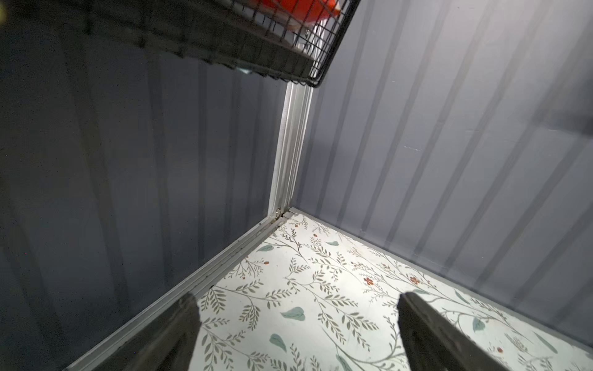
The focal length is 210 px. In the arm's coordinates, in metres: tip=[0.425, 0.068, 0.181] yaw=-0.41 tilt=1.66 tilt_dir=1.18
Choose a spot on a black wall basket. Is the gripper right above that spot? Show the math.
Black wall basket: pixel (282, 64)
Where the gripper would land: below the image
Error right in the image ≈ -0.024 m
Error up in the image ≈ 0.068 m
Image right, in the arm's axes = (cos(yaw), sin(yaw)) = (cos(-0.41), sin(-0.41)) = (0.917, -0.399)
Image up, in the arm's axes = (-sin(yaw), cos(yaw)) = (0.399, 0.917)
Move = error right × image right + error up × image up = -0.024 × (0.917, -0.399) + 0.068 × (0.399, 0.917) = (0.005, 0.072) m
Goal = tip + move = (0.425, 0.068) + (0.005, 0.072) = (0.430, 0.140) m
Length of the move = √(0.005² + 0.072²) = 0.072 m
Lined up (within 0.02 m)? 0.072 ≥ 0.02, so no
